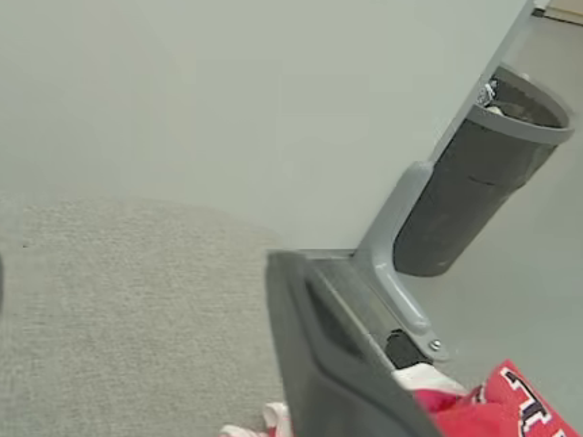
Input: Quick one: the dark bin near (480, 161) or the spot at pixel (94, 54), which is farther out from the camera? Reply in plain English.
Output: That's the dark bin near (480, 161).
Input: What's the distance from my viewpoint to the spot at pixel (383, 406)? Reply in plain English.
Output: Close to 8.1 centimeters.
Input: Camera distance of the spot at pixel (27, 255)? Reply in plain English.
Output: The spot at pixel (27, 255) sits about 32.5 centimeters away.
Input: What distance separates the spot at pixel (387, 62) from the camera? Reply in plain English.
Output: About 82.9 centimeters from the camera.
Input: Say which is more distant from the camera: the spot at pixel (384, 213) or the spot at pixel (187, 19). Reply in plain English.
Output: My answer is the spot at pixel (384, 213).
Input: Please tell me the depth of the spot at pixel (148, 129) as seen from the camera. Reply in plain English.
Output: I'd estimate 70.0 centimeters.
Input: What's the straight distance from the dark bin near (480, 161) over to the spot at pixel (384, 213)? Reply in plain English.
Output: About 18.2 centimeters, straight-line.
